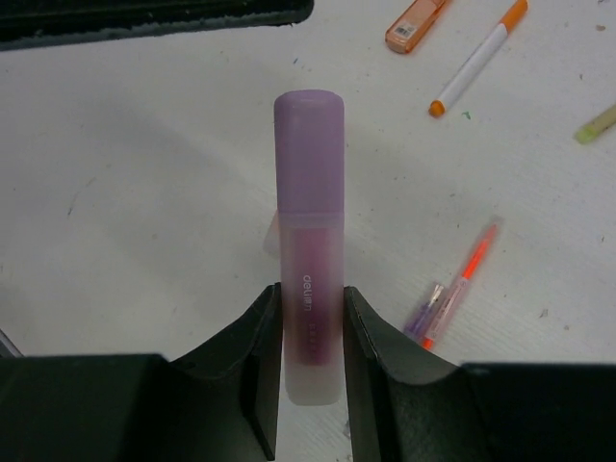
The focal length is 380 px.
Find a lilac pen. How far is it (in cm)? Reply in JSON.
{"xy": [309, 115], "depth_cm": 12.0}
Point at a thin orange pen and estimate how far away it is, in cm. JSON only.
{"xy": [460, 284], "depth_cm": 26.4}
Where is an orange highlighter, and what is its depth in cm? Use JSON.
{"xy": [411, 26], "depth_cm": 31.5}
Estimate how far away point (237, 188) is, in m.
0.32
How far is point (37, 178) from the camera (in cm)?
36.9
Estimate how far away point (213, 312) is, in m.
0.29
